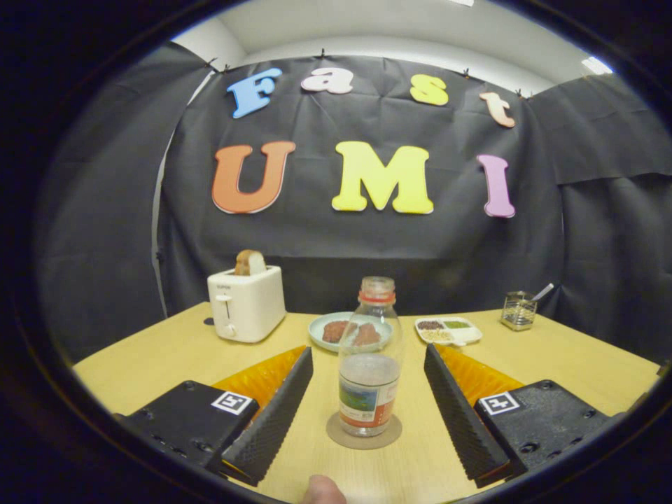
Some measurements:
1. What distance separates the plate at (318, 329) from the small white tray at (449, 330)?
32.3 cm
2. What distance separates the white toaster at (246, 303) from the bottle at (369, 363)?
34.5 cm
3. What distance separates the spot at pixel (347, 359) from the spot at pixel (191, 242)?
77.6 cm
